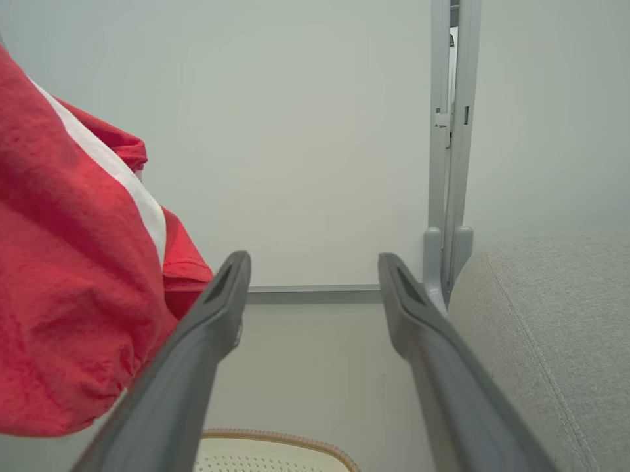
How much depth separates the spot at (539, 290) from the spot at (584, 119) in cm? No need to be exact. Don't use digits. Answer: twenty-six centimetres
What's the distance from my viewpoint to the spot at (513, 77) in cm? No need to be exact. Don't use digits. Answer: sixty-two centimetres
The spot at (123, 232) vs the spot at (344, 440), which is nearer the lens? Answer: the spot at (123, 232)
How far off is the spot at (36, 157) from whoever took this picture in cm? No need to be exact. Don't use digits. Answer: fourteen centimetres
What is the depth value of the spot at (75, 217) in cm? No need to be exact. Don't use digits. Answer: fifteen centimetres
